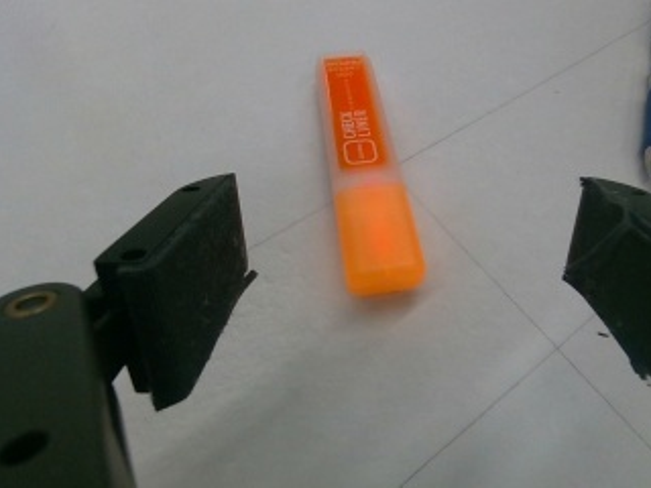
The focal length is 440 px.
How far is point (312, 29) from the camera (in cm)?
22.4
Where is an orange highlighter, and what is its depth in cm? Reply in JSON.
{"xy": [379, 242], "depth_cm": 14.4}
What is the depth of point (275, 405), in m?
0.135
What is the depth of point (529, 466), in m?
0.129
